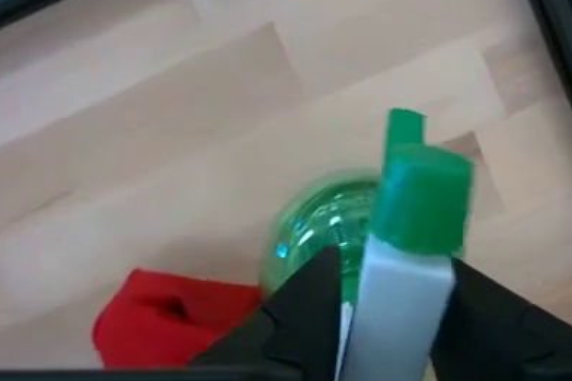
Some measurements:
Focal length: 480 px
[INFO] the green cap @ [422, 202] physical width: 1.3 cm.
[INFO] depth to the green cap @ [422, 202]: 7.1 cm.
